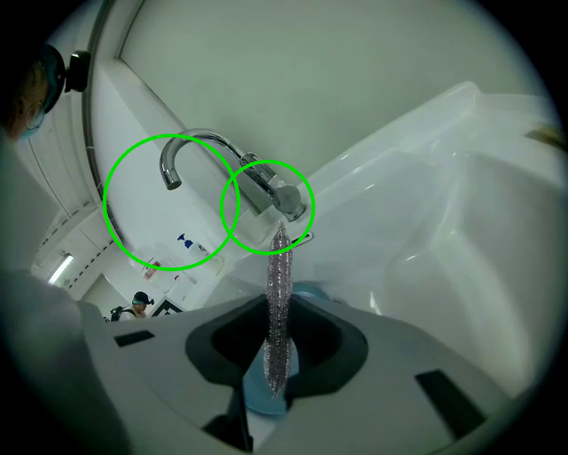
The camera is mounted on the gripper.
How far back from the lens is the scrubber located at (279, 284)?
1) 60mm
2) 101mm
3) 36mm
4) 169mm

2

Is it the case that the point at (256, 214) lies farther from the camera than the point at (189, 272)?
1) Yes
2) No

2

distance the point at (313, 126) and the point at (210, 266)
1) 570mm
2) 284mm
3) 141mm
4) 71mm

1

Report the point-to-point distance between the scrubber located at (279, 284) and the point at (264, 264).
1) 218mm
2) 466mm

1

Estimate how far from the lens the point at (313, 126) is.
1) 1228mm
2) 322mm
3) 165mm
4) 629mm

2

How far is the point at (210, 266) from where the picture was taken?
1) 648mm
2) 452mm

2

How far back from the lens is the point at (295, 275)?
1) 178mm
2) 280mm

2

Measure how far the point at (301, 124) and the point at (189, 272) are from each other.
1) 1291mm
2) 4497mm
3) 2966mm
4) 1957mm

1

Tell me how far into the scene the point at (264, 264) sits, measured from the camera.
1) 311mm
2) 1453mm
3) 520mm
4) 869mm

1

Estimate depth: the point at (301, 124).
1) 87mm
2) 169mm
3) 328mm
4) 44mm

3

